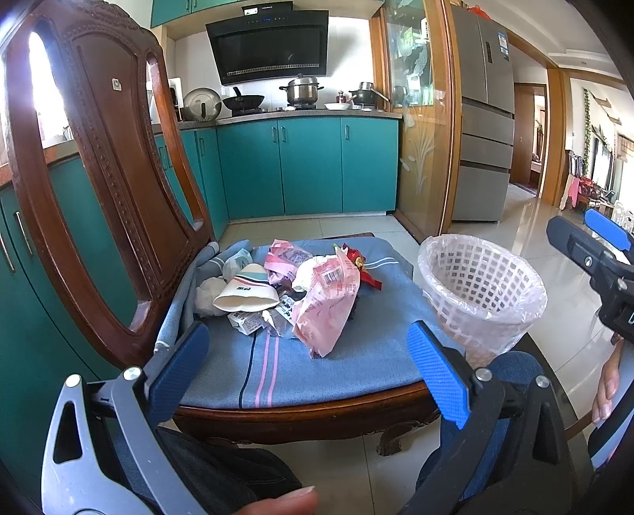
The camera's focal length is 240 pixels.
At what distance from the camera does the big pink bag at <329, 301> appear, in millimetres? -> The depth is 279 millimetres.
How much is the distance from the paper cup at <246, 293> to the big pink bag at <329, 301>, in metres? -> Straight line: 0.122 metres.
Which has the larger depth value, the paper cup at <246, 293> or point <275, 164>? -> point <275, 164>
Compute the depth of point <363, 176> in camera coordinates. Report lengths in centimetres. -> 166.6 centimetres.
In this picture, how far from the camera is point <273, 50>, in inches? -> It's about 55.2 inches away.
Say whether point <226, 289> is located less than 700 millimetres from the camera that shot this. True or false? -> True
